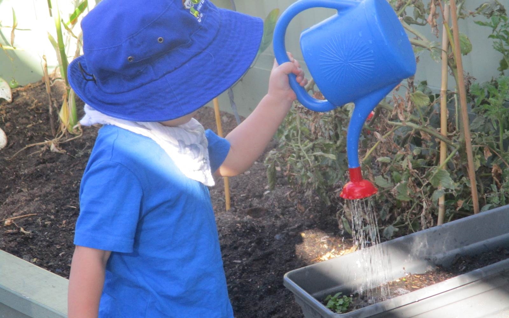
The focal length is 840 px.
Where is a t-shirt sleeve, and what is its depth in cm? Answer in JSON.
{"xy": [109, 207], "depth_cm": 118.2}
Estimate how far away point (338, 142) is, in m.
1.911
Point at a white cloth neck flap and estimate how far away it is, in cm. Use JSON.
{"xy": [170, 141], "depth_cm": 128.3}
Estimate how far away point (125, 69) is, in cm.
119.4
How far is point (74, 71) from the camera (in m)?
1.289
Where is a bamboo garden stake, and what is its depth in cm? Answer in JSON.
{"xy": [444, 109], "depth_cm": 166.2}
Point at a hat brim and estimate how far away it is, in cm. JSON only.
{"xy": [182, 79], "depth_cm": 121.3}
